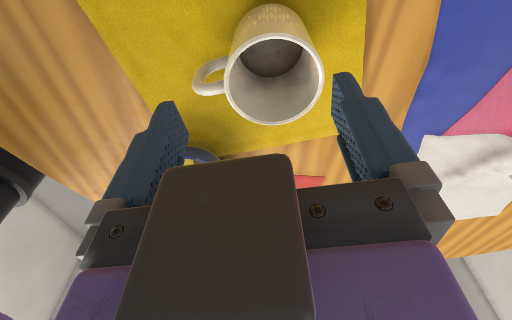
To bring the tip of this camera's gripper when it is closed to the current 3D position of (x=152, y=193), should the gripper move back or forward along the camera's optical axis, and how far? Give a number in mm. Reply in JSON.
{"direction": "back", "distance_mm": 42}

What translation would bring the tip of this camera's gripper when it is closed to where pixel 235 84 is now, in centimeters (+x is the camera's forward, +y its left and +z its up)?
(6.9, 1.8, 3.5)

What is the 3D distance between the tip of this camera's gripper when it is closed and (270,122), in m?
0.070

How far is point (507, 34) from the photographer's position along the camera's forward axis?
0.837 ft

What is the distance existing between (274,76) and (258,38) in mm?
107

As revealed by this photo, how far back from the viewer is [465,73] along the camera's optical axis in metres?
0.285

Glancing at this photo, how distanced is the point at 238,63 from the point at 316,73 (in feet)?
0.290

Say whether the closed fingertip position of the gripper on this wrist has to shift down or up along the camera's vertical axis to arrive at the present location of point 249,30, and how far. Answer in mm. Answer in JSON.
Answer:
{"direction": "up", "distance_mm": 65}

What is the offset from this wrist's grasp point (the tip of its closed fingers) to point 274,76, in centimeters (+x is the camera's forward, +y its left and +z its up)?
(12.1, -2.2, 6.0)

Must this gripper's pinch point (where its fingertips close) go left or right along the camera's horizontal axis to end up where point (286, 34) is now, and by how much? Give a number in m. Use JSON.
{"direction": "right", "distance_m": 0.022}

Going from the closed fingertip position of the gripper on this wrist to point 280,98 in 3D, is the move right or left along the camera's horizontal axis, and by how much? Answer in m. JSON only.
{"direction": "right", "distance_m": 0.026}

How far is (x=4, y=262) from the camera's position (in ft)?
4.792

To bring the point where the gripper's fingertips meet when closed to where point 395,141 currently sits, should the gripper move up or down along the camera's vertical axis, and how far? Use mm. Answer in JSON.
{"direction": "down", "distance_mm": 26}

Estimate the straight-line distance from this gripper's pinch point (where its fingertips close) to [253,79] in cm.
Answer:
12.3

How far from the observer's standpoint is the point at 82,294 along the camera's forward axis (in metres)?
0.063

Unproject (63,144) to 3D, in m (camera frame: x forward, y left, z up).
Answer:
(0.360, 0.282, 0.023)

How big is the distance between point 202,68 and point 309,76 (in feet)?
0.336

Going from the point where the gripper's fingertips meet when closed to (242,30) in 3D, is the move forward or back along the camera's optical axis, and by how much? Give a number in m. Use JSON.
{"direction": "forward", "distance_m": 0.046}

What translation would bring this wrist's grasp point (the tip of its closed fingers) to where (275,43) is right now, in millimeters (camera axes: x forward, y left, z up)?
(96, -21, 85)

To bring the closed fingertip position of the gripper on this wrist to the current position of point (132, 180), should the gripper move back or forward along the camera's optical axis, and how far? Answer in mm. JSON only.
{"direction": "back", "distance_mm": 49}
